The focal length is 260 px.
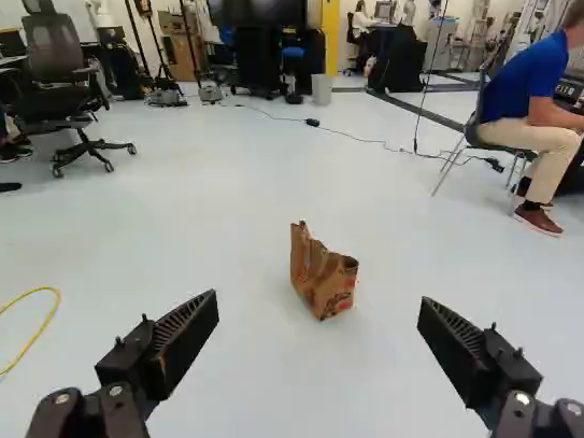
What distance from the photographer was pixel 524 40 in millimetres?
5795

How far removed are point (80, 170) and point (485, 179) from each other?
11.599 feet

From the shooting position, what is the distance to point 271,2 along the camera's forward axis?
3.874 metres

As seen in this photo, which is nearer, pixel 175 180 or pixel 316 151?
pixel 175 180

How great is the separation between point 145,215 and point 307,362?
145.8cm

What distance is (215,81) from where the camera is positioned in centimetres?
477.9

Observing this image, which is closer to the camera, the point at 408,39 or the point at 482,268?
the point at 482,268

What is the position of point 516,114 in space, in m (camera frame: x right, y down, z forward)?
(1.387, -0.649, 1.500)

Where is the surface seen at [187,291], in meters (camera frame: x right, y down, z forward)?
(-0.501, 0.351, 1.270)

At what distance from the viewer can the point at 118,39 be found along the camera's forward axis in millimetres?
4045

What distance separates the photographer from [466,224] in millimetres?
1621

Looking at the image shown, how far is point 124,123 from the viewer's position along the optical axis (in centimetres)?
355.3

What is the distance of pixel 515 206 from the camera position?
1774mm

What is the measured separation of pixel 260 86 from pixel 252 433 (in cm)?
472.9

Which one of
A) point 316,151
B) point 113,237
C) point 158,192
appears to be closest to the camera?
point 113,237

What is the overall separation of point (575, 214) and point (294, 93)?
3913mm

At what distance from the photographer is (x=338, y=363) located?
3.066 feet
